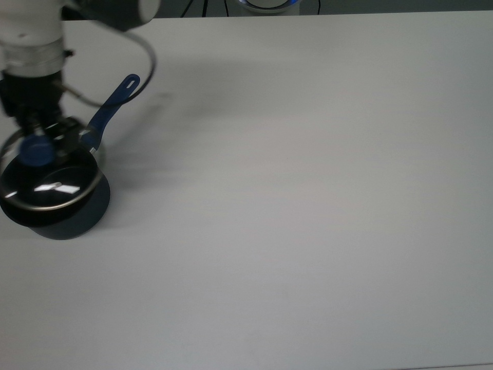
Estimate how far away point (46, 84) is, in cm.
60.8
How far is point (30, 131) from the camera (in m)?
0.721
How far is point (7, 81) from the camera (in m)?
0.596
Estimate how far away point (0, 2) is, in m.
0.506
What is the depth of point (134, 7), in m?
0.577
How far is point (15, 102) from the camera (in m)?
0.615
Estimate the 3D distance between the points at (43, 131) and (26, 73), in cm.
11.0
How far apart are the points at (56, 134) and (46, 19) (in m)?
0.192
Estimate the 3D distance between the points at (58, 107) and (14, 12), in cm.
15.7
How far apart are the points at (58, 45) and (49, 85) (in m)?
0.062
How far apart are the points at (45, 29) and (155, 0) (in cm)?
13.6
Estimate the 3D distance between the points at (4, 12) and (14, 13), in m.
0.010
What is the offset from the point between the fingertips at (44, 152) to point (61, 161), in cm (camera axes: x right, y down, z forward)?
3.8, 1.6, -1.9
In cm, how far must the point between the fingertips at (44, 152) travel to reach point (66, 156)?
4.7
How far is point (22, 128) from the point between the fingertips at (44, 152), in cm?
4.8
